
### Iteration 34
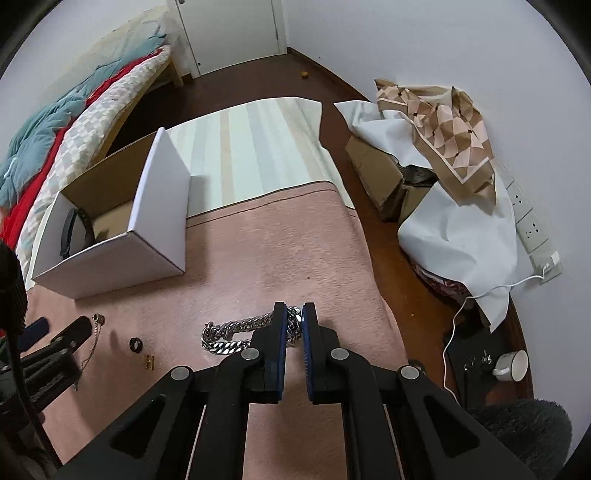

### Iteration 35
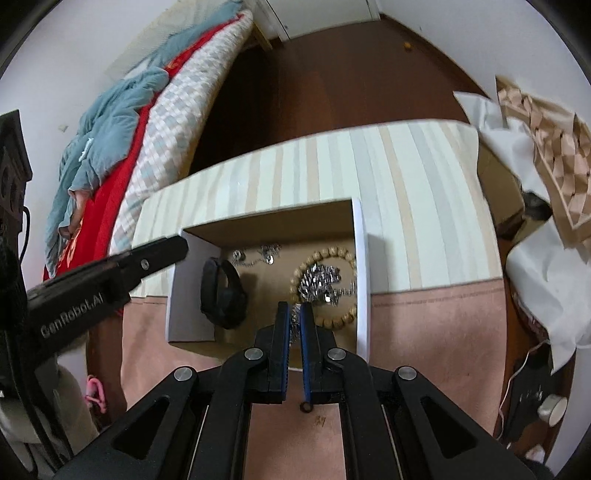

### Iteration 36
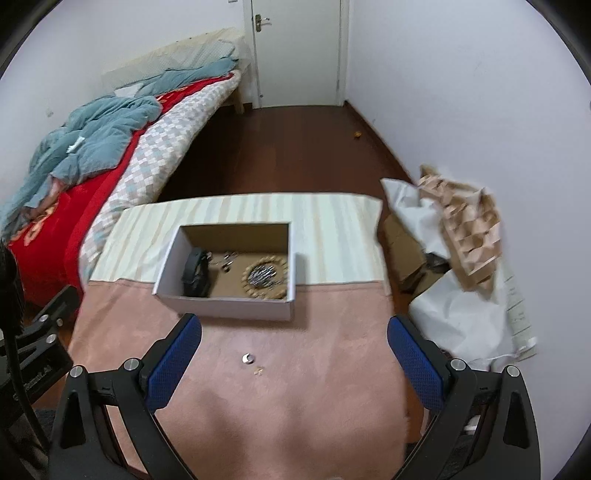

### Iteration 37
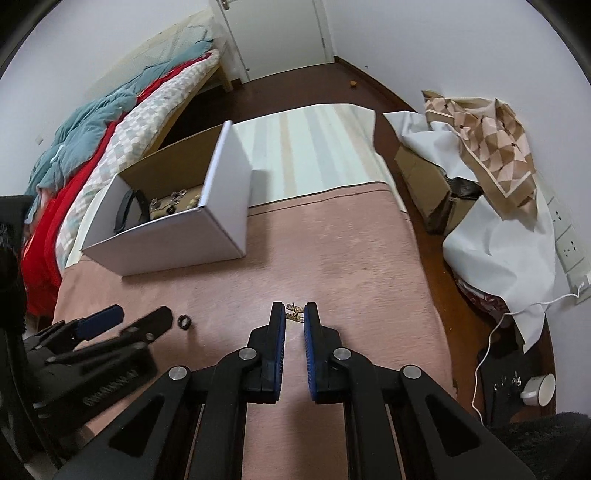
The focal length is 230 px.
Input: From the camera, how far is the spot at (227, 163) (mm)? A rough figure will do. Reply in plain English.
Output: The spot at (227, 163) appears at a camera distance of 175 millimetres.
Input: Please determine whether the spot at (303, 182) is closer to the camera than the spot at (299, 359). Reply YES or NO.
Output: NO
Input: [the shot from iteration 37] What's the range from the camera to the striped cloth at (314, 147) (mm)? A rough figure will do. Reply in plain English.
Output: The striped cloth at (314, 147) lies at roughly 249 millimetres from the camera.
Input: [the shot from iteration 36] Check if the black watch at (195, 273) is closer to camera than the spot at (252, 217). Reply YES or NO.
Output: YES
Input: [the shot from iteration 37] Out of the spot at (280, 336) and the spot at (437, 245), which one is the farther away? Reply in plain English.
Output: In terms of distance to the camera, between the spot at (280, 336) and the spot at (437, 245) the larger belongs to the spot at (437, 245).
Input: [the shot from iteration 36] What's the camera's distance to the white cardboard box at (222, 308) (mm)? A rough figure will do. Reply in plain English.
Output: The white cardboard box at (222, 308) sits 269 millimetres from the camera.
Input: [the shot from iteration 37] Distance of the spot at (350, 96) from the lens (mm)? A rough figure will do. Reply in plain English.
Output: Relative to the camera, the spot at (350, 96) sits at a depth of 1167 millimetres.
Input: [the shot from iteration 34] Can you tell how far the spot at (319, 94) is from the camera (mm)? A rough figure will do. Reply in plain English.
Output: Relative to the camera, the spot at (319, 94) sits at a depth of 1090 millimetres.
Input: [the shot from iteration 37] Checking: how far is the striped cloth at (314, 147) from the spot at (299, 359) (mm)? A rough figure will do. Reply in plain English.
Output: A string stretched from the striped cloth at (314, 147) to the spot at (299, 359) would measure 224 millimetres.
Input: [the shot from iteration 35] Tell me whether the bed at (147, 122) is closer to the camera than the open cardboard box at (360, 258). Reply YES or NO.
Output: NO
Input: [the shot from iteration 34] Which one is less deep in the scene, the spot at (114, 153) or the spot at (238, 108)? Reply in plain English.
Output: Of the two, the spot at (114, 153) and the spot at (238, 108), the one nearest the camera is the spot at (114, 153).
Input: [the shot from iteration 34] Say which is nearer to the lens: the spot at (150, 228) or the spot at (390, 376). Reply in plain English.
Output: Of the spot at (150, 228) and the spot at (390, 376), nearest the camera position is the spot at (390, 376).
